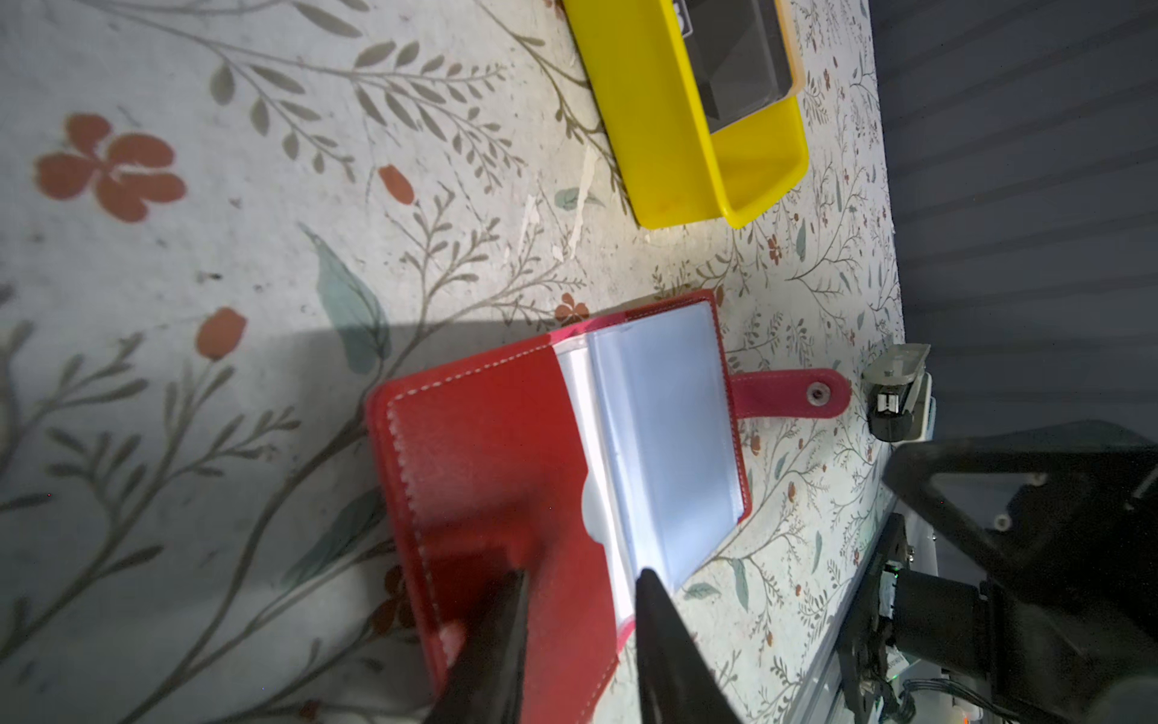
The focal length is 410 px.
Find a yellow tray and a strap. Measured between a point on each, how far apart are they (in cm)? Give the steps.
Yellow tray: pixel (697, 174), depth ≈ 13.1 cm
Strap: pixel (781, 393), depth ≈ 18.3 cm
Difference across the image ≈ 8.8 cm
Depth difference = 18.3 − 13.1 = 5.2 cm
Straight-line distance = √(difference across the image² + depth difference²) = √(8.8² + 5.2²) = 10.2 cm
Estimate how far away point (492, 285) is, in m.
0.118
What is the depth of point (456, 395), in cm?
9.3
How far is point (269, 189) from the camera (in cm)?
8.4
